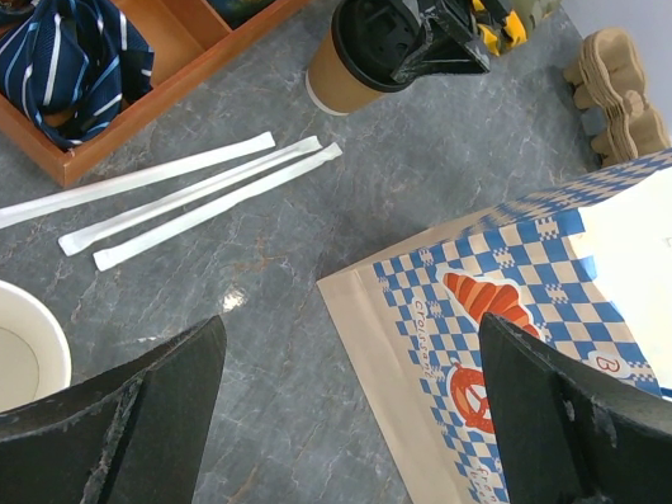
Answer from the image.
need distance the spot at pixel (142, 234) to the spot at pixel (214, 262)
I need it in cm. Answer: 6.0cm
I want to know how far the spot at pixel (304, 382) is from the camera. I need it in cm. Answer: 43.6cm
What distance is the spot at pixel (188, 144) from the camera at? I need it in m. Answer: 0.426m
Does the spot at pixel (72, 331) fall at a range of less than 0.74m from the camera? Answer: yes
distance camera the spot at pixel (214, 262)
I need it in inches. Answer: 16.5in
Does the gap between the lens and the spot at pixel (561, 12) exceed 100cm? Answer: no
